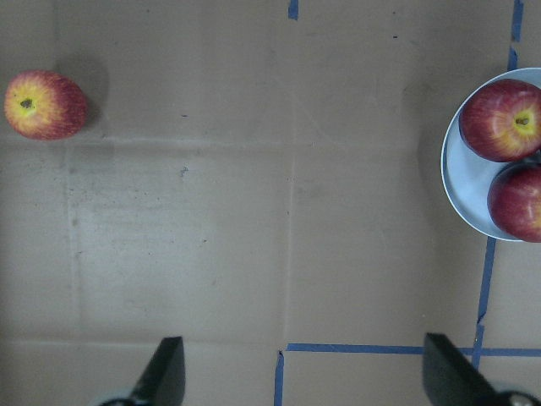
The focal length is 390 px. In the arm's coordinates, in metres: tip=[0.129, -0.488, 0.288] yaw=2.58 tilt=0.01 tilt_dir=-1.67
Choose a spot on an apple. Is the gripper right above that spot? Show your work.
Apple: at (44, 103)
Spot straight below the gripper: (284, 228)
Error right in the picture ≈ -0.224 m
Error up in the picture ≈ 0.134 m
Picture right, in the arm's axes = (cos(yaw), sin(yaw)) = (cos(2.58), sin(2.58)) = (-0.846, 0.533)
Picture up, in the arm's axes = (-sin(yaw), cos(yaw)) = (-0.533, -0.846)
Move = error right × picture right + error up × picture up = -0.224 × (-0.846, 0.533) + 0.134 × (-0.533, -0.846) = (0.118, -0.233) m
Target = tip + move = (0.129, -0.488) + (0.118, -0.233) = (0.247, -0.721) m
Distance to move = √(0.118² + (-0.233)²) = 0.261 m
Lined up (within 0.02 m)? 0.261 ≥ 0.02, so no
